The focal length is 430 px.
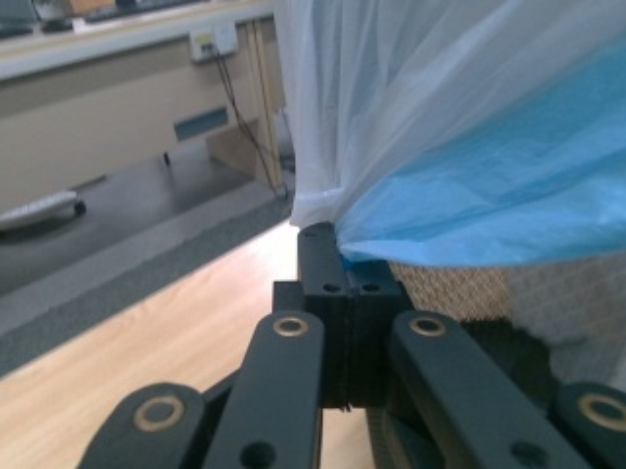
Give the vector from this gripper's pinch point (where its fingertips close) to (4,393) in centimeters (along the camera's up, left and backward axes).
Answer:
(-12.0, 25.0, -21.0)

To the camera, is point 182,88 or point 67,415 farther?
point 182,88

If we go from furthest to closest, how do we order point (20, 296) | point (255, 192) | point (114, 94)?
point (255, 192), point (20, 296), point (114, 94)

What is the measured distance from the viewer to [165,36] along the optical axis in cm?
127.1

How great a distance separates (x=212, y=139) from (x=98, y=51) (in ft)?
3.082

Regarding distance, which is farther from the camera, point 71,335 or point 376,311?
point 71,335

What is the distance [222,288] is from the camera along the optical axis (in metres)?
0.411

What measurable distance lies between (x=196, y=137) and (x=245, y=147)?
385 mm

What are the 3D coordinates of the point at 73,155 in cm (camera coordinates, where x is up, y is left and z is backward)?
(24.2, 73.2, -125.1)

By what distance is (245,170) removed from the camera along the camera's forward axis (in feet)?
6.423

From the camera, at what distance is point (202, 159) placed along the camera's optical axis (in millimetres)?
2142

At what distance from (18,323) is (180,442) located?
151.1 centimetres

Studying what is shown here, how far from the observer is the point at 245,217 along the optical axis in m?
1.643

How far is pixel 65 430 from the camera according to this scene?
0.967 feet

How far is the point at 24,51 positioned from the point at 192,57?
18.90 inches

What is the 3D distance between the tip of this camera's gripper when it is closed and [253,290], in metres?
0.301

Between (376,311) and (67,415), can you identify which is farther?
(67,415)

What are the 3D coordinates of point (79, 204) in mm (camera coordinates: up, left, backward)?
(131, 1009, -1770)

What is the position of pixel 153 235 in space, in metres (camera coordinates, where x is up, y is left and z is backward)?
(-0.003, 0.611, -1.592)

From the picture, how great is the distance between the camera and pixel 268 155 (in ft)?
5.682

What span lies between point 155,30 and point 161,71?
0.405ft

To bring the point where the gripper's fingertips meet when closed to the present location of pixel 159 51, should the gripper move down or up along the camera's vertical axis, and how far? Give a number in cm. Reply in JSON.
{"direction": "up", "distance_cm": 58.0}

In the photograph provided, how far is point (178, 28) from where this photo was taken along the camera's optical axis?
1288 millimetres

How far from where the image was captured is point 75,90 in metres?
1.183

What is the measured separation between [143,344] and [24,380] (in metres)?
0.098

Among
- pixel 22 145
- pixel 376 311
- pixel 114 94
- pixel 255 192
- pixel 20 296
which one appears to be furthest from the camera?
pixel 255 192

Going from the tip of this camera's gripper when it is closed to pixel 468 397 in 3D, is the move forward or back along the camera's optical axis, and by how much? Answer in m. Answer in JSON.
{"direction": "back", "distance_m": 0.057}
